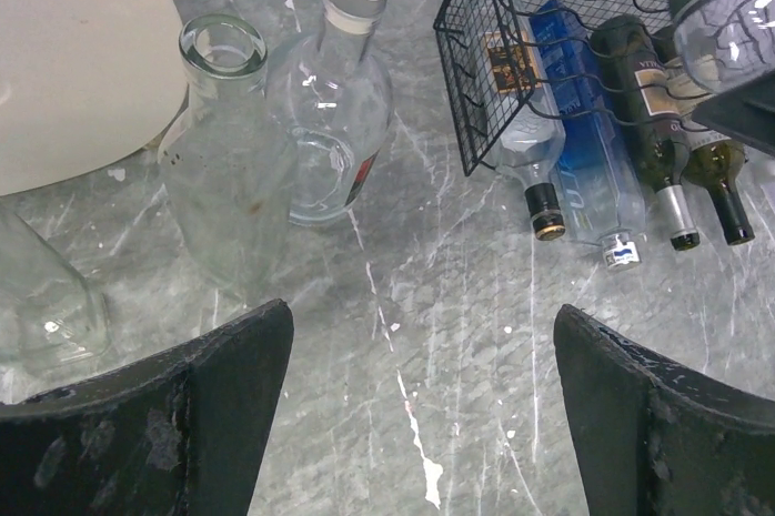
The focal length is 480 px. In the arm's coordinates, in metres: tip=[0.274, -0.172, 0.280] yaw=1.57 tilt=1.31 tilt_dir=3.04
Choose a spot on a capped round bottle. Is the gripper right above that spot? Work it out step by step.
Capped round bottle: pixel (333, 105)
Spot straight below the gripper: (312, 398)
Error right in the picture ≈ -0.024 m, ignoring height (the point only appears right of the landing spot because of the viewpoint)
Error up in the picture ≈ 0.164 m
Picture right, in the arm's axes = (cos(yaw), sin(yaw)) = (cos(1.57), sin(1.57)) = (0.001, 1.000)
Picture up, in the arm's axes = (-sin(yaw), cos(yaw)) = (-1.000, 0.001)
Move = error right * picture right + error up * picture up = -0.024 * (0.001, 1.000) + 0.164 * (-1.000, 0.001) = (-0.164, -0.024) m
New position = tip + move = (0.274, -0.172) + (-0.164, -0.024) = (0.110, -0.196) m
Distance to move = sqrt((-0.164)^2 + (-0.024)^2) = 0.166 m
Lined up (within 0.02 m)? 0.166 >= 0.02, so no
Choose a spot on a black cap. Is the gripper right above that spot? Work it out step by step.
Black cap: pixel (544, 209)
Spot straight below the gripper: (312, 398)
Error right in the picture ≈ 0.184 m
Error up in the picture ≈ 0.173 m
Picture right, in the arm's axes = (cos(yaw), sin(yaw)) = (cos(1.57), sin(1.57)) = (0.001, 1.000)
Picture up, in the arm's axes = (-sin(yaw), cos(yaw)) = (-1.000, 0.001)
Move = error right * picture right + error up * picture up = 0.184 * (0.001, 1.000) + 0.173 * (-1.000, 0.001) = (-0.173, 0.184) m
New position = tip + move = (0.274, -0.172) + (-0.173, 0.184) = (0.101, 0.012) m
Distance to move = sqrt((-0.173)^2 + 0.184^2) = 0.253 m
Lined up (within 0.02 m)? 0.253 >= 0.02, so no
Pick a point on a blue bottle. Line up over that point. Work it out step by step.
Blue bottle: pixel (583, 128)
Spot straight below the gripper: (312, 398)
Error right in the picture ≈ 0.232 m
Error up in the picture ≈ 0.272 m
Picture right, in the arm's axes = (cos(yaw), sin(yaw)) = (cos(1.57), sin(1.57)) = (0.001, 1.000)
Picture up, in the arm's axes = (-sin(yaw), cos(yaw)) = (-1.000, 0.001)
Move = error right * picture right + error up * picture up = 0.232 * (0.001, 1.000) + 0.272 * (-1.000, 0.001) = (-0.272, 0.232) m
New position = tip + move = (0.274, -0.172) + (-0.272, 0.232) = (0.002, 0.060) m
Distance to move = sqrt((-0.272)^2 + 0.232^2) = 0.358 m
Lined up before the move (within 0.02 m)? 0.358 >= 0.02, so no
